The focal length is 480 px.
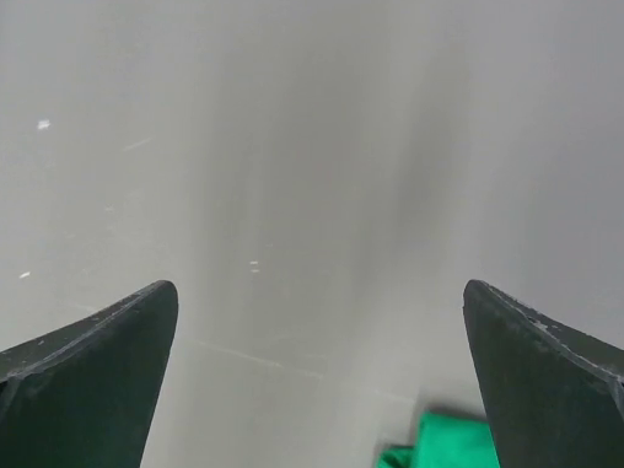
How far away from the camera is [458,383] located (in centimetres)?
29.4

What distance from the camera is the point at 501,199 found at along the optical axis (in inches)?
11.23

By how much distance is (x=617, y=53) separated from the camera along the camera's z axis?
0.27 m

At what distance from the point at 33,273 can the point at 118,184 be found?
0.300 feet

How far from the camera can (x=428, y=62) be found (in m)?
0.29

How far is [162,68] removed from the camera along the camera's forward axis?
32.5cm

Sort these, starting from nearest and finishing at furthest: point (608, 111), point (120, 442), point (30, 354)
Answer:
point (30, 354)
point (120, 442)
point (608, 111)

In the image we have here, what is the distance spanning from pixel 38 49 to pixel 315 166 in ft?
0.71

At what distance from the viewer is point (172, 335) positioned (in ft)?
0.48

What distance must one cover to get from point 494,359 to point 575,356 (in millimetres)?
38

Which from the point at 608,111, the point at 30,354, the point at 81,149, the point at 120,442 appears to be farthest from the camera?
the point at 81,149

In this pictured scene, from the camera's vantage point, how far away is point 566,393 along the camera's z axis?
0.09 metres

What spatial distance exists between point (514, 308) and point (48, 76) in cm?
35.3

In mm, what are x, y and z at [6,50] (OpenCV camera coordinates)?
(-220, -132, 349)

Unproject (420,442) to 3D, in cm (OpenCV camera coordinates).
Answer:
(6.2, 11.8, 27.2)

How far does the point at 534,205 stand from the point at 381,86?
118 mm

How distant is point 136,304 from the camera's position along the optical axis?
0.391 ft

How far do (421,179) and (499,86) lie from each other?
73mm

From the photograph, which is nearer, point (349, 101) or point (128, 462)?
point (128, 462)

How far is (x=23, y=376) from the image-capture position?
0.254 feet

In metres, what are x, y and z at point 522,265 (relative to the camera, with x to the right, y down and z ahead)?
(0.127, 0.019, 0.284)

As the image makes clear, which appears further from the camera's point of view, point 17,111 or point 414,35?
point 17,111
